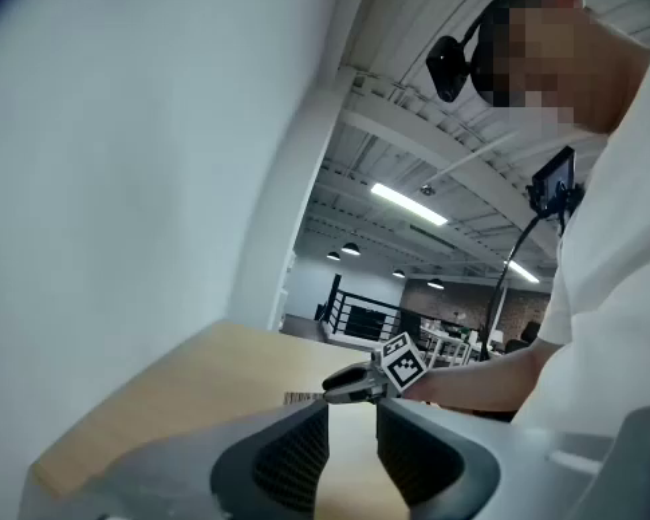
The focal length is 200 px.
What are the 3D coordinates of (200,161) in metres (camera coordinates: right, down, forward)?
(-0.341, -0.278, 0.505)

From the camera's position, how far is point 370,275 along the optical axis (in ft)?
13.627

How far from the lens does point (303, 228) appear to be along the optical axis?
4.214 metres

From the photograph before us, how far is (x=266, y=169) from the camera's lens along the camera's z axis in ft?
3.708

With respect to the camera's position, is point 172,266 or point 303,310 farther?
point 303,310

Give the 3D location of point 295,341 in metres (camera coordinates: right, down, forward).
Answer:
(-0.154, 0.405, 0.962)

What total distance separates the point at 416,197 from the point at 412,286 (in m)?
1.942

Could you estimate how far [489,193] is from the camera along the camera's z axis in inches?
72.63

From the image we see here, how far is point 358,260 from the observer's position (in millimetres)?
4175

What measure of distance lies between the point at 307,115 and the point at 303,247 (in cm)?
294.0

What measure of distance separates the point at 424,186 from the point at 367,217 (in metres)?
1.988

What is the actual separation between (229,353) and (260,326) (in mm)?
668

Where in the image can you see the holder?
[302,397]

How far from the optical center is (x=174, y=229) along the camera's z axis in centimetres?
47.8

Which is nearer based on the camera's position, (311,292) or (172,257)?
(172,257)

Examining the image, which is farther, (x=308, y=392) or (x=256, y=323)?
(x=256, y=323)

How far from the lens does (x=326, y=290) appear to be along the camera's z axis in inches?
162.96

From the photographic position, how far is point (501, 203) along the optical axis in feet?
6.078
